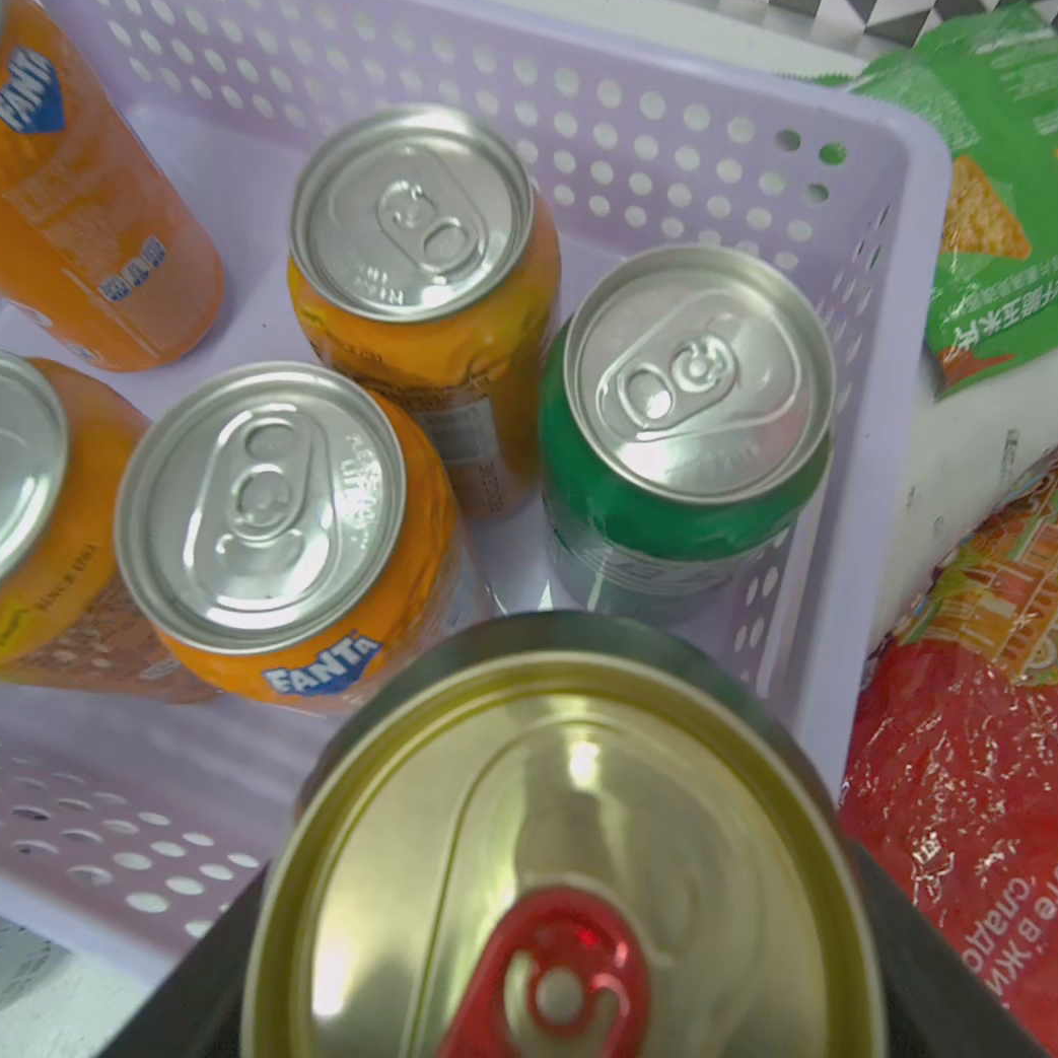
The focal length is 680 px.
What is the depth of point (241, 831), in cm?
21.4
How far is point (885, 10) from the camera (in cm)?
31.3
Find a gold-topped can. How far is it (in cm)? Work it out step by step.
Pixel: (564, 865)
Edges: (293, 834), (839, 834)
Size in pixels = 839 − 293 = 546 px
Real size ≈ 5.2 cm
Distance = focal length × real size / size in pixels = 680 × 5.2 / 546 = 6.5 cm
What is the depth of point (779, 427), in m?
0.134
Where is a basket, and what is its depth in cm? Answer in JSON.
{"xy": [97, 815], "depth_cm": 18.5}
